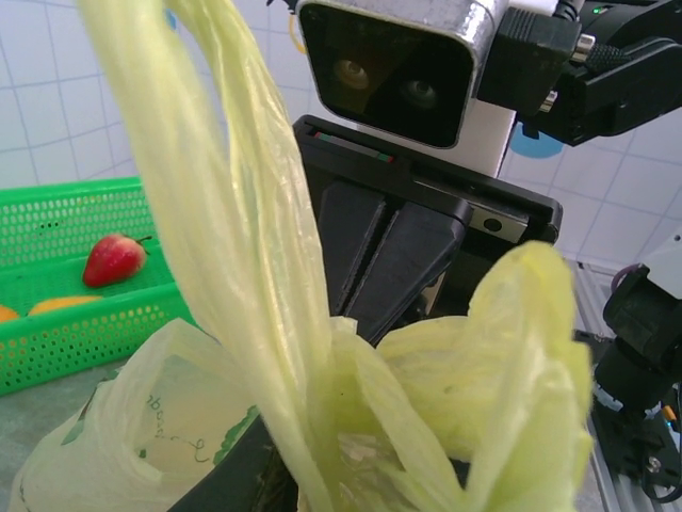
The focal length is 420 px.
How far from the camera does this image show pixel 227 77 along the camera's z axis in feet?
0.26

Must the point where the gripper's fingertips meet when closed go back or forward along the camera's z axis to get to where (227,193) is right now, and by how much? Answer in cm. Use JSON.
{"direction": "back", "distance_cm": 2.0}

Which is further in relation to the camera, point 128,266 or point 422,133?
point 128,266

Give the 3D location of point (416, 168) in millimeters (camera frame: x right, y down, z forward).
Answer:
(26, -31, 143)

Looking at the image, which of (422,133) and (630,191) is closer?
(422,133)

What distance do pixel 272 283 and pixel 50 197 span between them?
1.771 feet

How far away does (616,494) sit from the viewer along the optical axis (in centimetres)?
35.9

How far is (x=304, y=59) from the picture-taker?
67.3cm

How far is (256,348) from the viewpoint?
0.07m

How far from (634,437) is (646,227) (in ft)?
1.30

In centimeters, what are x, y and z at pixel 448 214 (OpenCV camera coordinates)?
(3.3, -1.3, 12.9)

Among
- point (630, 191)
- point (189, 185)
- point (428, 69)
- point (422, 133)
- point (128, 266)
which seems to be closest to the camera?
point (189, 185)

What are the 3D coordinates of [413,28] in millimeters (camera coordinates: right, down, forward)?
(15, -48, 86)

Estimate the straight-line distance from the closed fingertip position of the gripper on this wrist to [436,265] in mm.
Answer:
49

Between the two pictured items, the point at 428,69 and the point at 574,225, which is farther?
the point at 574,225

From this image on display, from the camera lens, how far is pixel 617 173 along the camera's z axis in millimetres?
633

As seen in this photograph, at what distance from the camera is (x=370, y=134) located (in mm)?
150

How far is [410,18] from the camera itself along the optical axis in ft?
0.28

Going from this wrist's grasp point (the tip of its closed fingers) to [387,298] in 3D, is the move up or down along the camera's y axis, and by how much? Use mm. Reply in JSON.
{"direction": "up", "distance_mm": 22}

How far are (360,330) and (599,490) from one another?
0.38m

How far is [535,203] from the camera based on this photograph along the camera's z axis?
0.14 m

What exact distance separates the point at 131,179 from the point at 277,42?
326mm

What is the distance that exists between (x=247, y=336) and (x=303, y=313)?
0.038 ft

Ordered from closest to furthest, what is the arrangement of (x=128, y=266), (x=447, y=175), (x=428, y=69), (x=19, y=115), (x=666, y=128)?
1. (x=428, y=69)
2. (x=447, y=175)
3. (x=128, y=266)
4. (x=19, y=115)
5. (x=666, y=128)

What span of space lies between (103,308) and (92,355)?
7.2 centimetres

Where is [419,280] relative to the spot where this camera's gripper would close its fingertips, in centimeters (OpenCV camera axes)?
(2.2, -2.7, 2.5)

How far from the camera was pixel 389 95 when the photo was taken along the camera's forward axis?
0.359 feet
